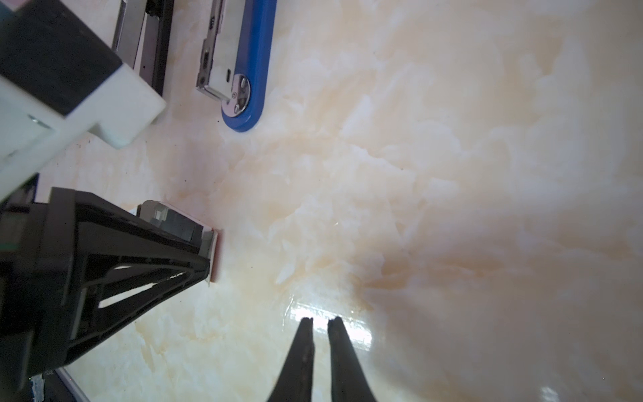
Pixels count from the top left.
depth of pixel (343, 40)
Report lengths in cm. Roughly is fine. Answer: 13cm.
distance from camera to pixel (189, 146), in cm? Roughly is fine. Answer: 20cm.
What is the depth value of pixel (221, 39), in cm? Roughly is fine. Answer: 14cm.
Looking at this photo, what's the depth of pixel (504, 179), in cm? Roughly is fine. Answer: 9cm.
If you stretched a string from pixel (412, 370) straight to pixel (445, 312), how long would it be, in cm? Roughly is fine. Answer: 3cm.
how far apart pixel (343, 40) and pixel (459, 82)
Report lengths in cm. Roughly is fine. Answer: 7cm.
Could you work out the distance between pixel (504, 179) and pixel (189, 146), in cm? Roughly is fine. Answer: 22cm.
